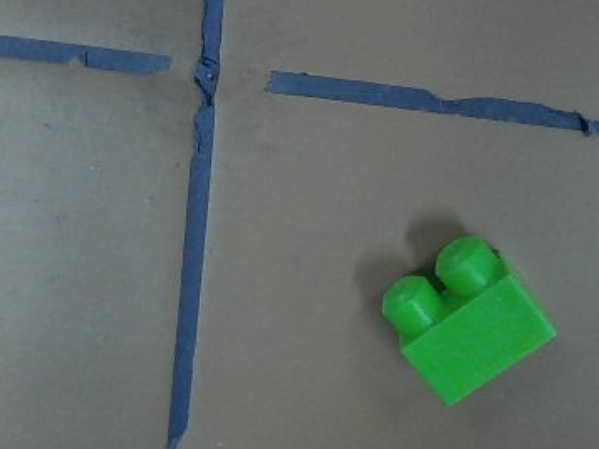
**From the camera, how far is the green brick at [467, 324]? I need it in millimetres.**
The camera is 352 millimeters from the green brick at [467, 324].

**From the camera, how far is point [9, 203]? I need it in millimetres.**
The camera is 388 millimeters from point [9, 203].

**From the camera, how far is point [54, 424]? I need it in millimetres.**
The camera is 426 millimeters from point [54, 424].

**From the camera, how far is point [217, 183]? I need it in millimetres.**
The camera is 376 millimeters from point [217, 183].

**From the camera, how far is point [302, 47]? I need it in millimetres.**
The camera is 352 millimeters from point [302, 47].

